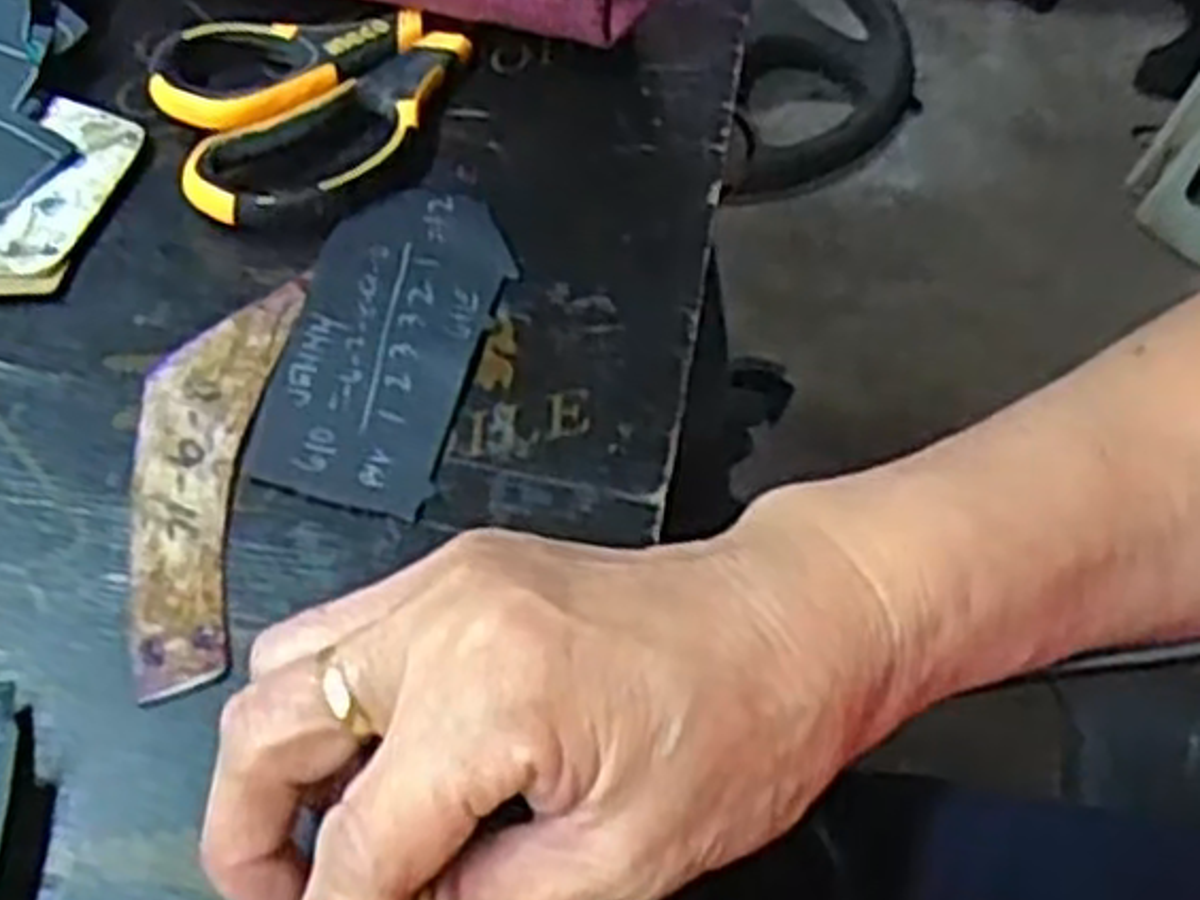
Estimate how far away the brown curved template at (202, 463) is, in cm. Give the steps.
Edge pixels: (234, 312), (153, 703)
True size ≈ 10.1 cm
Apparent size = √((234 − 153)² + (703 − 312)²) = 399 px
Focal length ≈ 1430 px
Depth = focal length × true size ÷ apparent size = 1430 × 10.1 ÷ 399 = 36.2 cm
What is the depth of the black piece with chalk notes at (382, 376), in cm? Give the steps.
Edge pixels: (450, 192), (327, 505)
True size ≈ 9.2 cm
Apparent size = √((450 − 327)² + (505 − 192)²) = 336 px
Depth = focal length × true size ÷ apparent size = 1430 × 9.2 ÷ 336 = 39.2 cm
